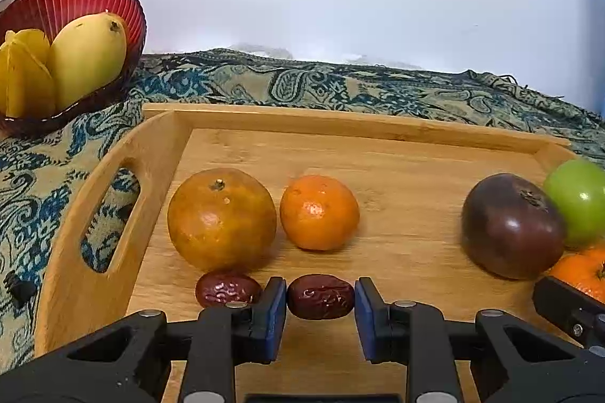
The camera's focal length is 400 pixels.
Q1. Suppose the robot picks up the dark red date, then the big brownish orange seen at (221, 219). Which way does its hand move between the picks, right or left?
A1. left

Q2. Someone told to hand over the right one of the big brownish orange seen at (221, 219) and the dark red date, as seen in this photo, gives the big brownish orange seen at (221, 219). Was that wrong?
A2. yes

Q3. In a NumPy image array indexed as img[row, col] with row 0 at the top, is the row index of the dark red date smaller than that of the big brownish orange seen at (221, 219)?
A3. no

